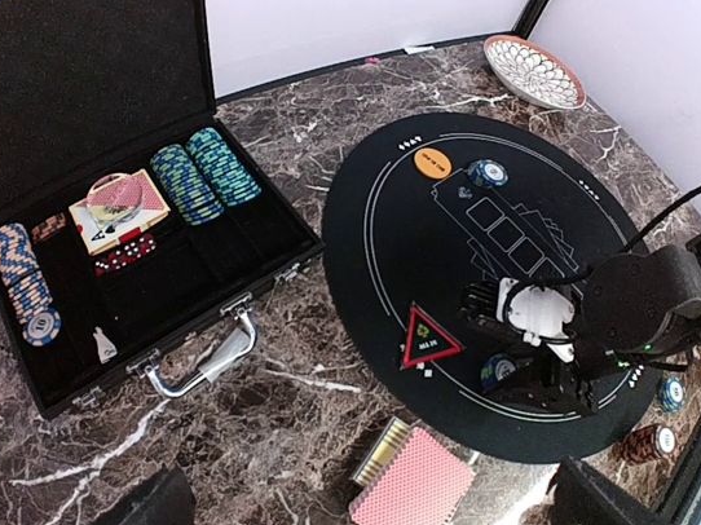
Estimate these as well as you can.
How far does the spot at pixel <644, 494> sit from the open black case seen at <117, 225>? (in centimetres) A rough figure will do. Leave out the unit.
62

Guess how far the open black case seen at <117, 225> is from the lens. (in centimetres) A rough figure will do. Leave out the unit.
38

Say how much deeper the spot at pixel <644, 494> sits than the spot at pixel <31, 471>. (in centimetres) A rough figure will do. Leave out the unit.
9

Which is at less depth: the spot at pixel <528, 162> or the spot at pixel <216, 310>?
spot at pixel <216, 310>

In terms of depth, which comes first from the camera: the spot at pixel <631, 410> or the spot at pixel <638, 150>?
spot at pixel <631, 410>

What is the distance between the camera and the spot at pixel <494, 85>? (in centimetres) A rough figure will do. Leave out the unit.
69

Work out how far the spot at pixel <31, 471> is from the spot at pixel <216, 310>. (in centimetres) A rough figure will do. Leave out the unit.
22

